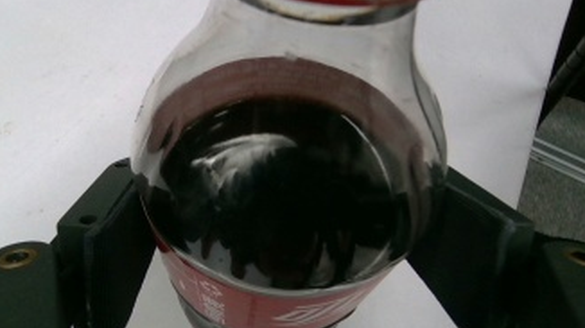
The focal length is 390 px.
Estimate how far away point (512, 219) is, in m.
0.075
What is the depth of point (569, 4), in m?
0.326
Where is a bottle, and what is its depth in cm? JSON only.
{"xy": [288, 155], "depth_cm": 6.7}
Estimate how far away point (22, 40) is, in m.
0.275
